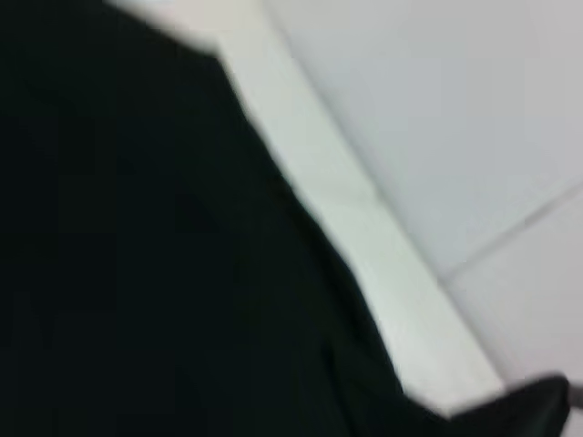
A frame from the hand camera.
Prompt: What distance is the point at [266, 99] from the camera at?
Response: Roughly 72.1 centimetres from the viewpoint.

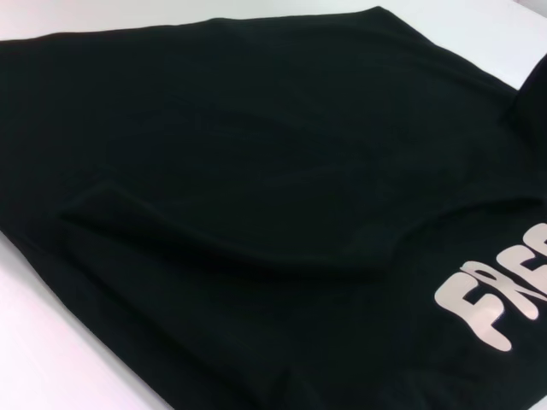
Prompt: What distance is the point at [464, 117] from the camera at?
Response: Roughly 44.3 centimetres from the viewpoint.

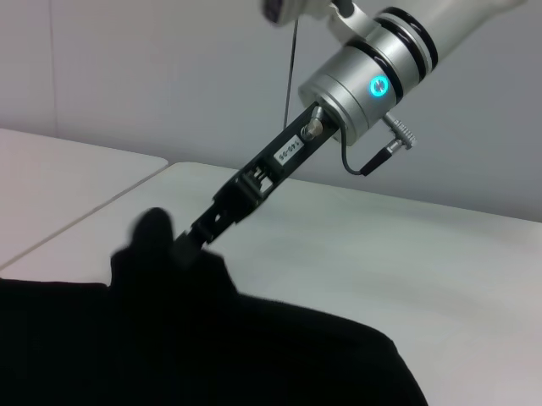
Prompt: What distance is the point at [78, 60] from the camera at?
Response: Roughly 77.7 centimetres from the viewpoint.

